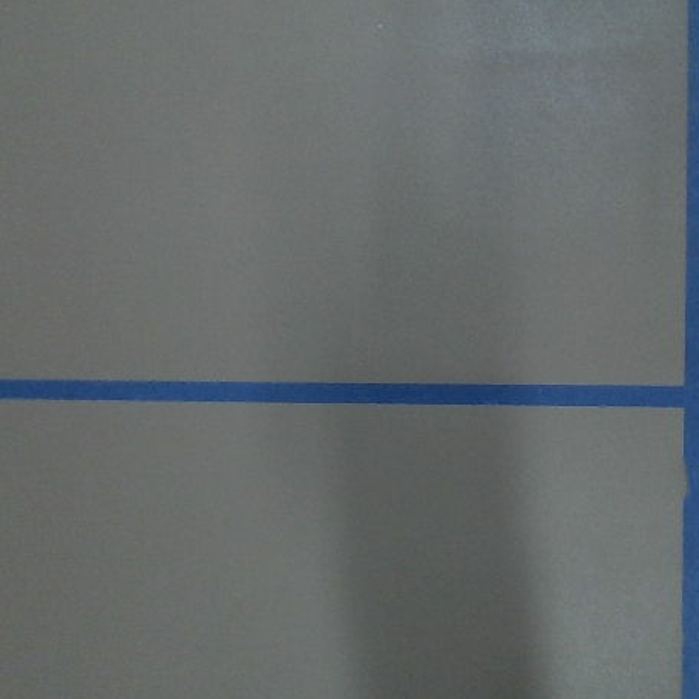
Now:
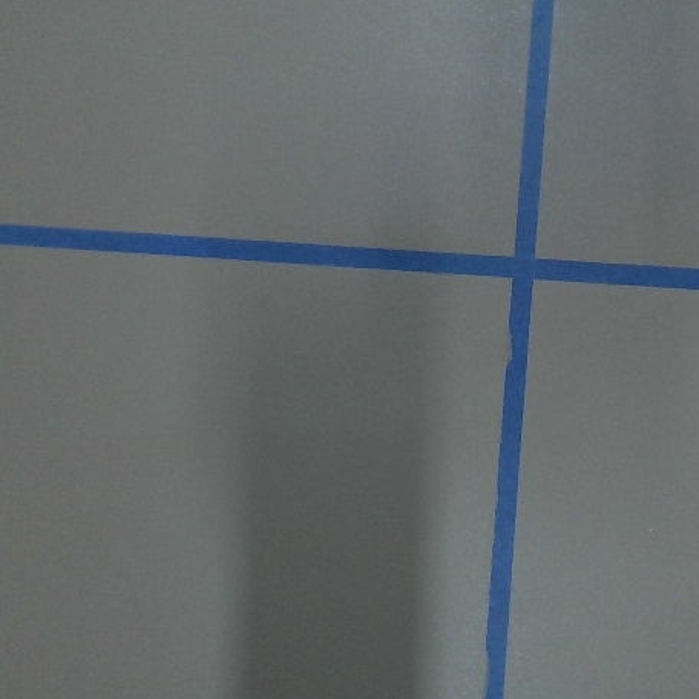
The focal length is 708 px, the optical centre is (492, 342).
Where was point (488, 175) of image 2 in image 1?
[650, 301]
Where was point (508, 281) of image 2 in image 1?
[680, 411]
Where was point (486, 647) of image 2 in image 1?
out of view
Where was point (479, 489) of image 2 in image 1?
[662, 626]
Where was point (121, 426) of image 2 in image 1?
[296, 575]
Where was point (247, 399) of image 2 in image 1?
[418, 543]
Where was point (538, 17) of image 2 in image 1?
[693, 133]
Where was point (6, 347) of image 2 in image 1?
[178, 501]
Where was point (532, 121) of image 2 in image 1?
[693, 242]
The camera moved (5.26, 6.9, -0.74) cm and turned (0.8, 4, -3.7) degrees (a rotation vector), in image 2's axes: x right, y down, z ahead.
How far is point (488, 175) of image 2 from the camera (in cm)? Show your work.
Same point in image 1: (650, 301)
Lens distortion: small
With the camera's turn undone = (650, 301) rotated by (-0.8, -4, 3.7) degrees = (601, 320)
Disparity in y = 320 - 175 = 145 px
Pixels from centre = 320 - 342 = -22 px
Depth = (focal length * move down - pixels from centre * move ahead) / disparity = (708 * 6.9 - (-22) * (-0.74)) / 145 = (4885.2 - 16.28) / 145 = 4868.92 / 145 = 33.6 cm
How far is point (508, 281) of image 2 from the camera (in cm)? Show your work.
Same point in image 1: (680, 411)
Lens distortion: small
With the camera's turn undone = (680, 411) rotated by (-0.8, -4, 3.7) degrees = (623, 430)
Disparity in y = 430 - 281 = 149 px
Pixels from centre = 430 - 342 = 88 px
Depth = (focal length * move down - pixels from centre * move ahead) / disparity = (708 * 6.9 - 88 * (-0.74)) / 149 = (4885.2 - (-65.12)) / 149 = 4950.32 / 149 = 33.2 cm
